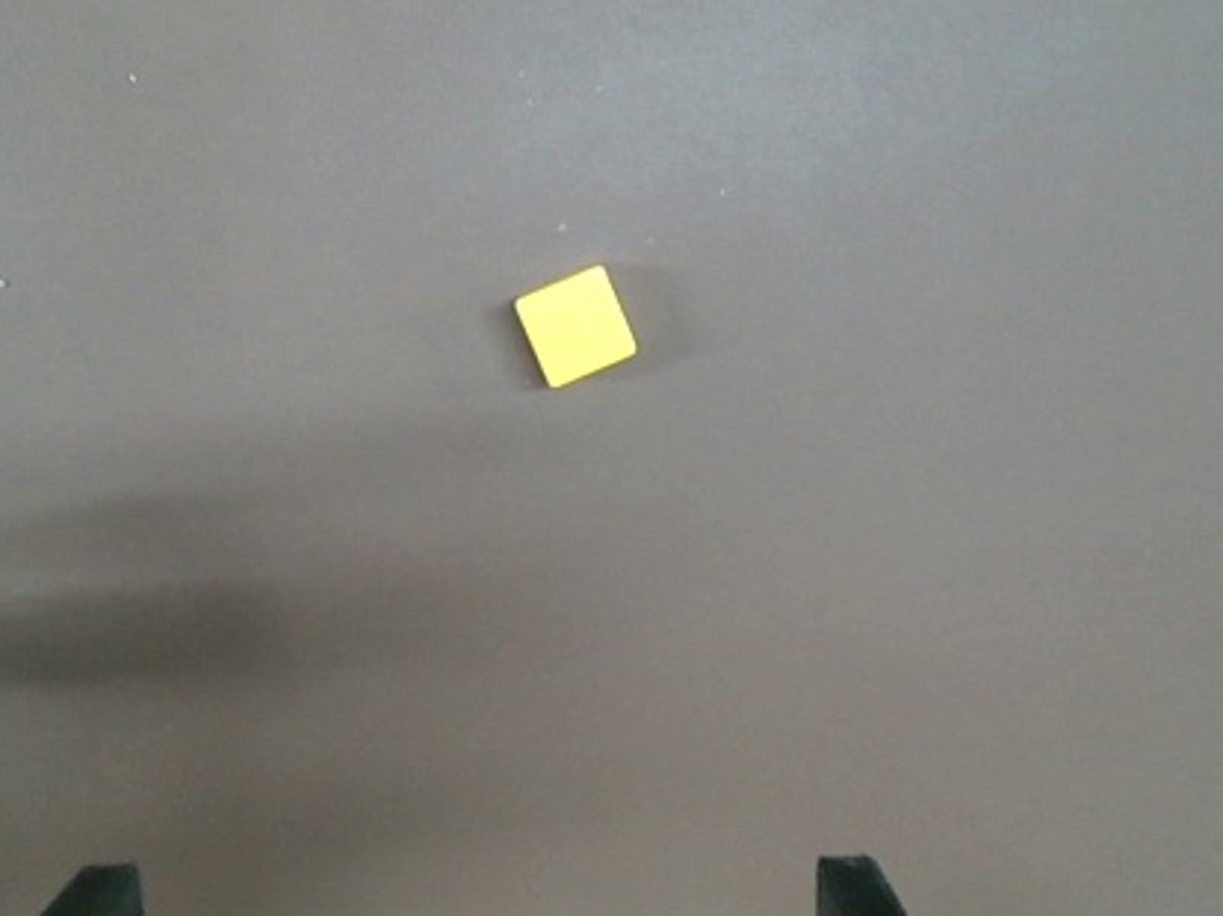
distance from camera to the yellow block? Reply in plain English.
Approximately 60.8 cm.
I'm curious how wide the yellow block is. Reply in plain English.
My estimate is 5.0 cm.
